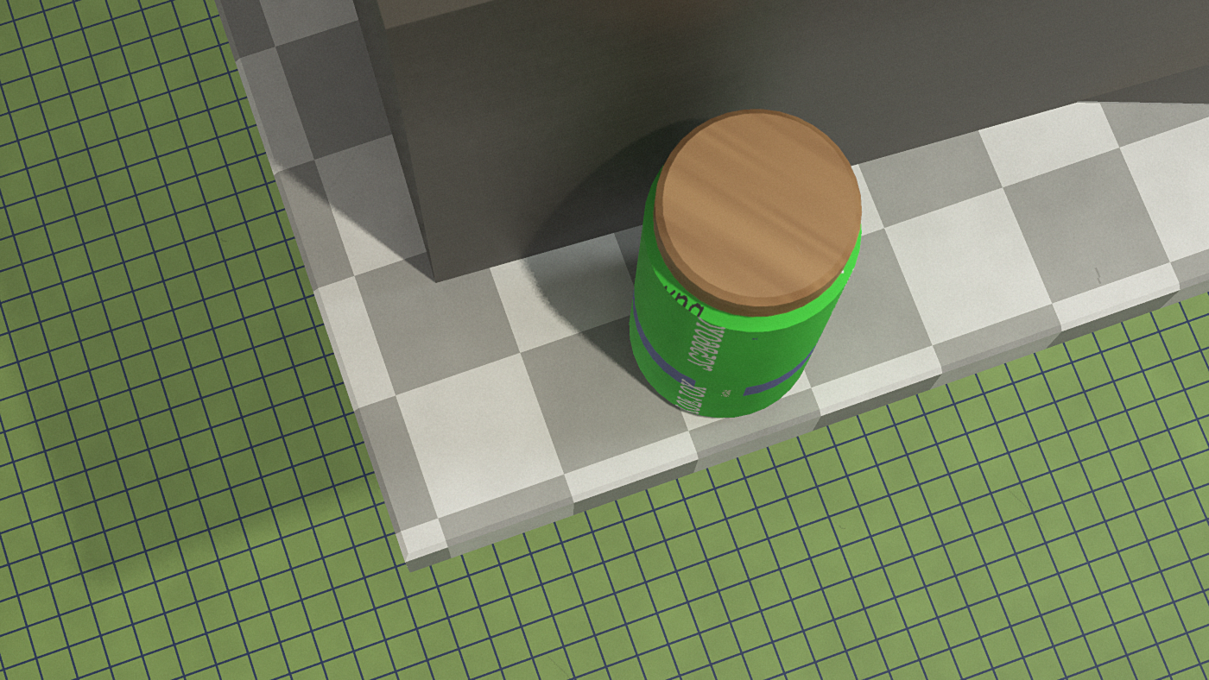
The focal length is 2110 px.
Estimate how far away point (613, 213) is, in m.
0.697
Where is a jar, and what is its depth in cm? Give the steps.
Location: (742, 261)
Edges: (639, 249), (848, 278)
Span in pixels = √((848 - 639)² + (278 - 249)²) = 211 px
Actual span ≈ 5.9 cm
Depth = focal length × actual span / span in pixels = 2110 × 5.9 / 211 = 59.0 cm
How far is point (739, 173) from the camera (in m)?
0.578
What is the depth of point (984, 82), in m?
0.680
